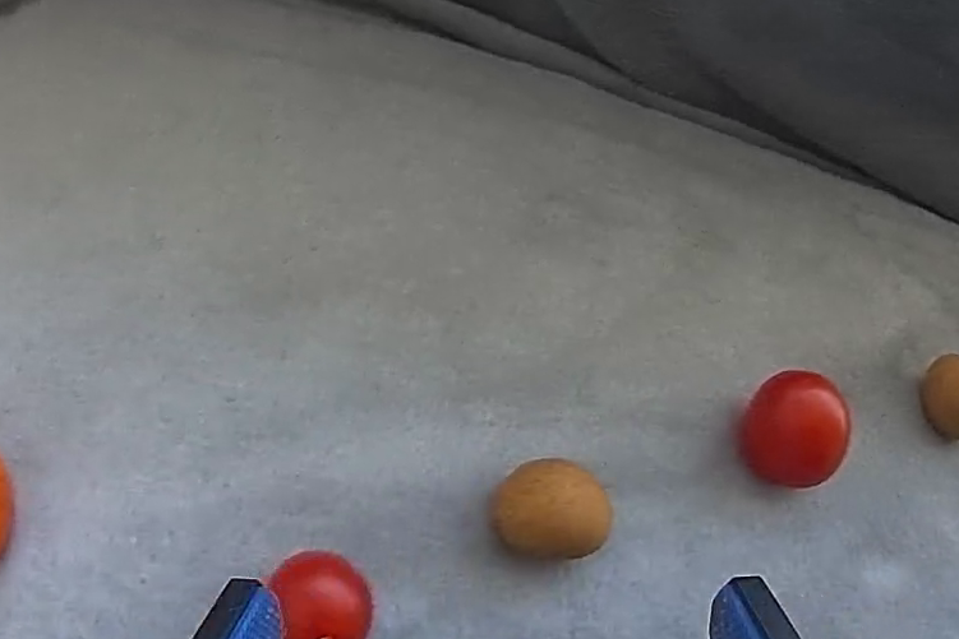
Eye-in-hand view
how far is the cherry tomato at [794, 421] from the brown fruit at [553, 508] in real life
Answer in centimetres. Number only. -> 7.5
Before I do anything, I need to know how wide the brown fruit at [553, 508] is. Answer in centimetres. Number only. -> 2.8
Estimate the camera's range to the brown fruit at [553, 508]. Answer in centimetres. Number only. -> 17.9
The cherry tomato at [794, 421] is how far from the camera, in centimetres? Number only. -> 20.3
